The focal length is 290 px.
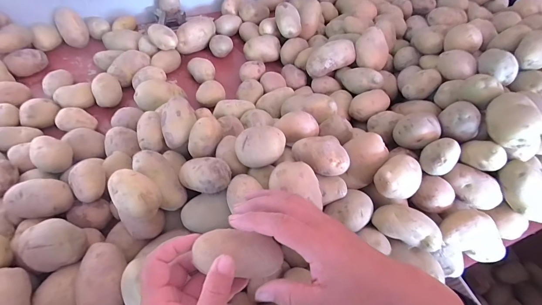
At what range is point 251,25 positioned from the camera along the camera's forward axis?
0.68m

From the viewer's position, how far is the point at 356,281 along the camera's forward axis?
0.771 ft

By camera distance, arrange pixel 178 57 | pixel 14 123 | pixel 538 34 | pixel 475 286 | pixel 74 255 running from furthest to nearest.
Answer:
pixel 475 286 > pixel 178 57 > pixel 14 123 > pixel 538 34 > pixel 74 255

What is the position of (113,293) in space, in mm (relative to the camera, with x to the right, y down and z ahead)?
(-173, 155, 318)

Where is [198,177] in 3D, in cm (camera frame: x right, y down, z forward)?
(-8.7, 3.0, 34.9)

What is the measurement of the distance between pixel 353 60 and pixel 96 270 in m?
0.54

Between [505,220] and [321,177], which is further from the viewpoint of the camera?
[505,220]

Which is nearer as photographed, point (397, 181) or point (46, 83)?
point (397, 181)

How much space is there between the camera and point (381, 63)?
57.3 centimetres

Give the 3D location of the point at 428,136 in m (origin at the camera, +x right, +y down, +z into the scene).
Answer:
(0.226, -0.024, 0.418)

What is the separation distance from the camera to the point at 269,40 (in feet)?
2.08

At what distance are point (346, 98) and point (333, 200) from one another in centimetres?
23.9

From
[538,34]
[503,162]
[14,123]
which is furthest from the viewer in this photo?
[14,123]

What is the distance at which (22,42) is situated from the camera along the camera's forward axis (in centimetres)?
57.8

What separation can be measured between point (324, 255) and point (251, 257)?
0.07m

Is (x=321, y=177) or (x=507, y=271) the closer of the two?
(x=321, y=177)

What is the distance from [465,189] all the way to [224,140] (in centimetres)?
34.3

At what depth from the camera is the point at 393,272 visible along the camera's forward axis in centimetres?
24.7

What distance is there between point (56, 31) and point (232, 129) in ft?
1.68

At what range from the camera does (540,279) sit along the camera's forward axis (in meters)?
0.74

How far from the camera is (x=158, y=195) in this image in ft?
1.12

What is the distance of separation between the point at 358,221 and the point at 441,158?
14.2cm

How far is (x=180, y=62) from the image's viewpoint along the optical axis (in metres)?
0.64
